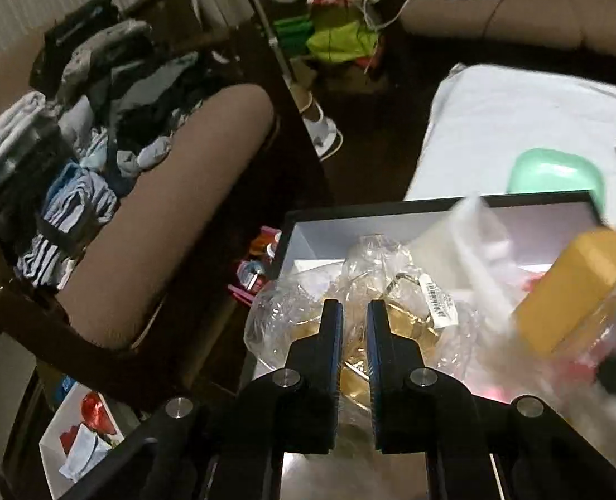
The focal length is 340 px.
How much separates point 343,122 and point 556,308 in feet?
4.349

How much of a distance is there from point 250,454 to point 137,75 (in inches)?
34.61

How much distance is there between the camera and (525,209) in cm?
25.5

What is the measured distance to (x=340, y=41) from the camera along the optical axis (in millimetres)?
1180

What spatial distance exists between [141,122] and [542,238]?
80.1 cm

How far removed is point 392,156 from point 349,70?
1.637 ft

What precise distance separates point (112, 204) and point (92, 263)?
0.427 ft

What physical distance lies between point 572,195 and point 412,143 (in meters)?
0.956

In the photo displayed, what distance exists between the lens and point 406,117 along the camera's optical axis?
3.970ft

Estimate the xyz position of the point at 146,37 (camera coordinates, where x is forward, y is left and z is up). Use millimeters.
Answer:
(720, 455, 551)

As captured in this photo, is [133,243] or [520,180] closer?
[520,180]

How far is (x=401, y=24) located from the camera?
97.3cm

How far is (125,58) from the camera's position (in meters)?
0.677

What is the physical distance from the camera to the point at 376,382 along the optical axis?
79 millimetres

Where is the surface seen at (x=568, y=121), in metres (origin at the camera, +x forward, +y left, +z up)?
(0.406, -0.413, 0.203)

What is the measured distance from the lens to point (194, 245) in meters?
0.711

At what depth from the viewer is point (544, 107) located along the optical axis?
439 millimetres

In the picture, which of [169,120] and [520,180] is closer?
[520,180]

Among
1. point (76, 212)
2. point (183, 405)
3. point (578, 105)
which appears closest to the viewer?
point (183, 405)

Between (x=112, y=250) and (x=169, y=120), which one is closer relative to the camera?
(x=112, y=250)

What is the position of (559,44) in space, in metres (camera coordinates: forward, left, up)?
(0.693, -0.750, 0.622)

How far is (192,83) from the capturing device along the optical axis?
77.4cm

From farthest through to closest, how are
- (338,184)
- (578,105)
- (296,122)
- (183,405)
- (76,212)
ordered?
(338,184)
(296,122)
(76,212)
(578,105)
(183,405)
